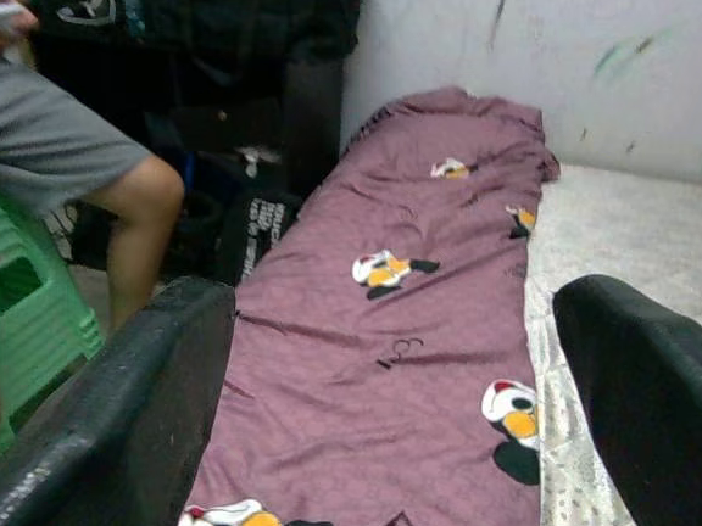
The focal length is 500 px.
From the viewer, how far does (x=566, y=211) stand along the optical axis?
3.363 feet

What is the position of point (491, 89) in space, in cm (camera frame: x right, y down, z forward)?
(36.1, -44.4, 126.0)

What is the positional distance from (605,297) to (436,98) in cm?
125.6

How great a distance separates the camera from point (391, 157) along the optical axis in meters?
1.093

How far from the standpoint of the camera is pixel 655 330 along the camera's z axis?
0.235 feet

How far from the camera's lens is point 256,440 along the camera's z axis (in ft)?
1.634

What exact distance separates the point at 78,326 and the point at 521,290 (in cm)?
82.2

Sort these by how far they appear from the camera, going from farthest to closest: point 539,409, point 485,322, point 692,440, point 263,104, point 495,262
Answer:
1. point 263,104
2. point 495,262
3. point 485,322
4. point 539,409
5. point 692,440

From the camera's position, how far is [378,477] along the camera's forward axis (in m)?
0.467

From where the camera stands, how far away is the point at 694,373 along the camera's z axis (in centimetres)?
6.4

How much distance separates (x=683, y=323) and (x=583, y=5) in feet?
4.264

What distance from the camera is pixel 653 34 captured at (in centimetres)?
110.5

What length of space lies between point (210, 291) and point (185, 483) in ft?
0.102

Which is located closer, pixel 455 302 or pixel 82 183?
pixel 455 302

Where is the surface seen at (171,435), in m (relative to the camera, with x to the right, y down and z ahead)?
(-0.025, 0.024, 0.070)

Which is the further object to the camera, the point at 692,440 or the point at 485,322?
the point at 485,322

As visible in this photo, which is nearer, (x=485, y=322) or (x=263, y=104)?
(x=485, y=322)

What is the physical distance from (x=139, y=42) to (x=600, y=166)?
1144 mm

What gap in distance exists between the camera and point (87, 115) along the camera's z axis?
2.781ft

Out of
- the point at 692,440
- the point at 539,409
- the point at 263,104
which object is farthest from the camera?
the point at 263,104

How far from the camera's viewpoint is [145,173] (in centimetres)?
88.4

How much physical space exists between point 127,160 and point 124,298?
295 mm

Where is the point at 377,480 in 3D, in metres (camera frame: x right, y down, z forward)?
(0.025, 0.204, 0.465)
